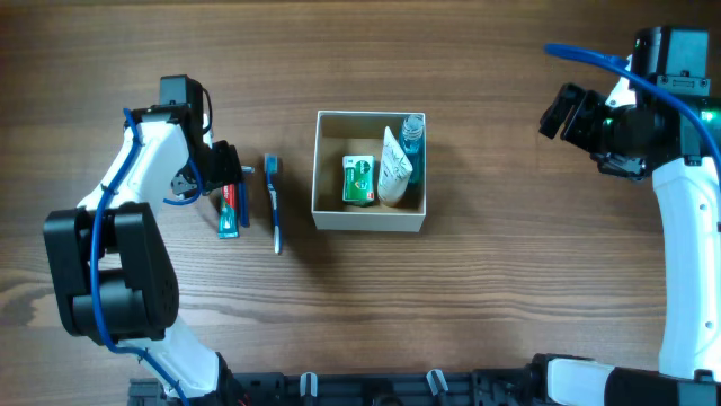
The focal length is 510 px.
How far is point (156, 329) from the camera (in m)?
0.49
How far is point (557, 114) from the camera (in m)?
0.62
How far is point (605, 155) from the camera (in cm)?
59.8
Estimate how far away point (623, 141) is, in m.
0.54
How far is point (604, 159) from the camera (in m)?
0.61
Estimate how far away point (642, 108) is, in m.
0.46
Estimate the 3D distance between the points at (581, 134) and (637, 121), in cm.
13.8
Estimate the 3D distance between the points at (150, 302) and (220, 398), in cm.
26.8
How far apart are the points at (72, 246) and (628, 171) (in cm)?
60.3
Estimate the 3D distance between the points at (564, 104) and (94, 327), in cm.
56.7
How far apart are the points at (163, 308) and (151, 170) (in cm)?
15.0
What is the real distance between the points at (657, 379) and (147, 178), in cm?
49.8
